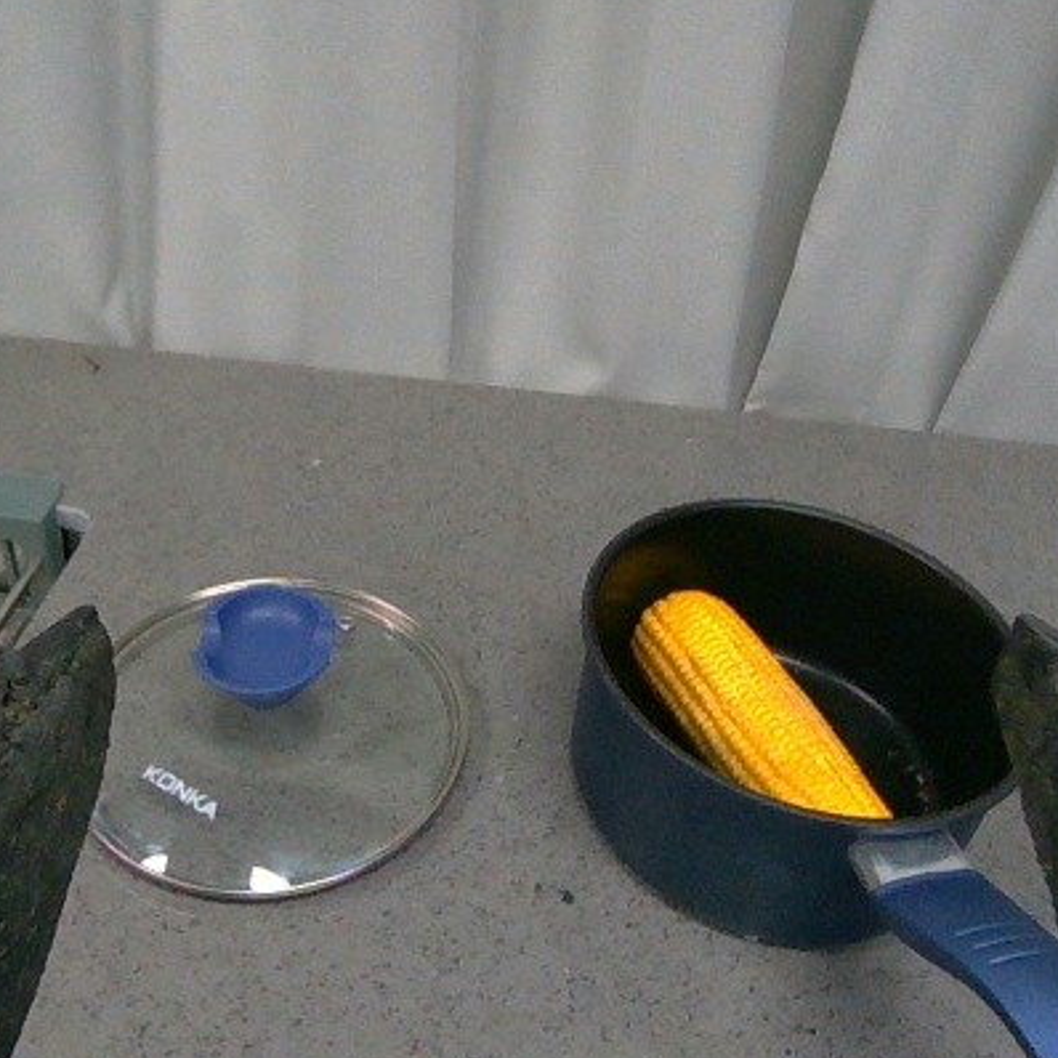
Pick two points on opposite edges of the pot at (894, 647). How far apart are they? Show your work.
Physical size ~ 15.8 cm
Edges: (795, 947), (957, 577)
Size in pixels = sqrt((957 - 795)**2 + (947 - 577)**2) = 404 px
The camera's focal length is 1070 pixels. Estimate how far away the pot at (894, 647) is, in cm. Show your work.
Depth = focal length * physical size / size in pixels = 1070 * 15.8 / 404 = 41.8 cm
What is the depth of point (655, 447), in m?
0.669
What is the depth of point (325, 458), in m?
0.639
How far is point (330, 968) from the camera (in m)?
0.371
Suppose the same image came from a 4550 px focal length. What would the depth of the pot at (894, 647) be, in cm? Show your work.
Depth = focal length * physical size / size in pixels = 4550 * 15.8 / 404 = 177.9 cm
